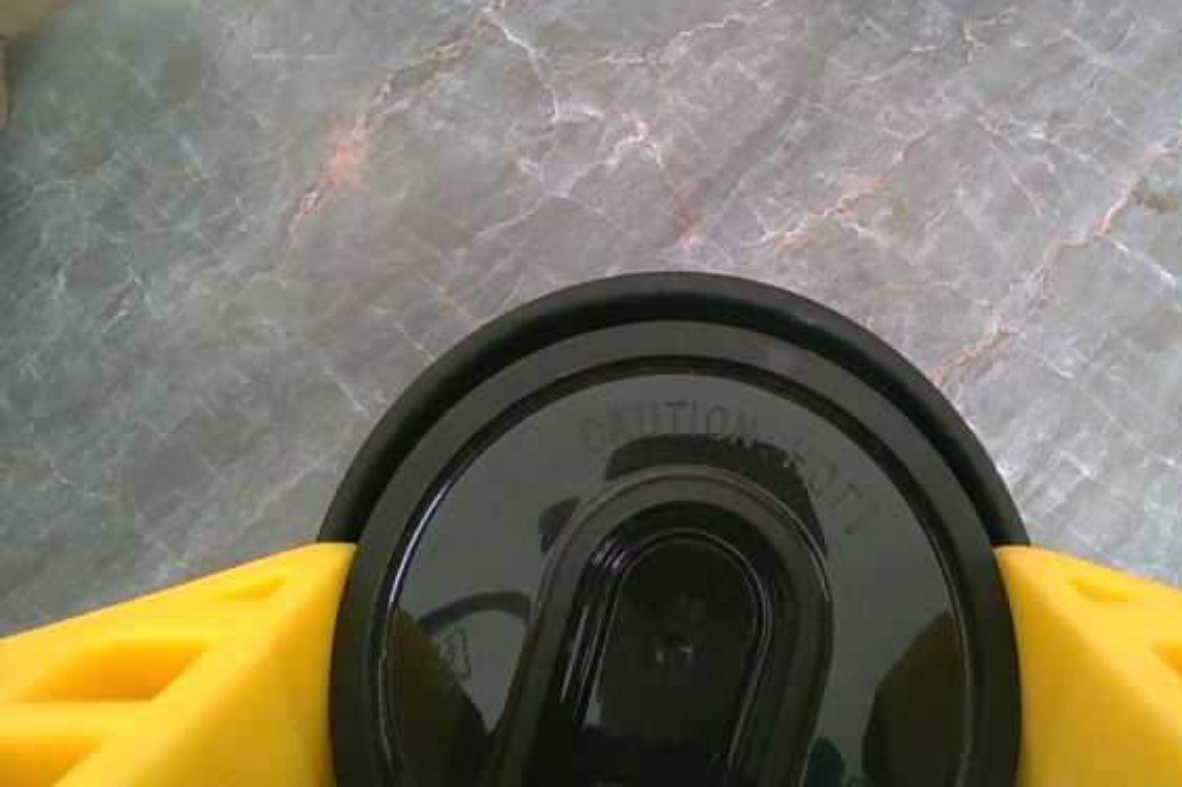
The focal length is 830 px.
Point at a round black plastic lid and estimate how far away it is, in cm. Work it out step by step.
Position in the image: (676, 533)
Endpoints: (324, 531), (1023, 531)
Size in the image = 1023 − 324 = 699 px
Real size ≈ 7.7 cm
Depth = focal length × real size / size in the image = 830 × 7.7 / 699 = 9.1 cm
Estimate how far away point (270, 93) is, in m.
0.24
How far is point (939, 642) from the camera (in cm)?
8.2
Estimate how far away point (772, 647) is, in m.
0.08
